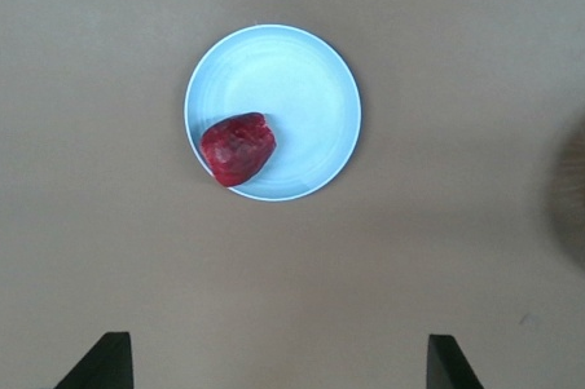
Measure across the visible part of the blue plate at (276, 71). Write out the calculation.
Physical size ≈ 20.1 cm
Edges: (273, 25), (273, 200)
Size in the image = 200 - 25 = 175 px
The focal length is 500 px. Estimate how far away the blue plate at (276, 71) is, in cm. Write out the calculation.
Depth = focal length × physical size / size in the image = 500 × 20.1 / 175 = 57.4 cm
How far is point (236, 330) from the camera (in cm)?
65.2
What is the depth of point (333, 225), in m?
0.621
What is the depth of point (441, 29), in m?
0.573
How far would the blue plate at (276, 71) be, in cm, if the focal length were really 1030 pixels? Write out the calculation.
Depth = focal length × physical size / size in the image = 1030 × 20.1 / 175 = 118.3 cm
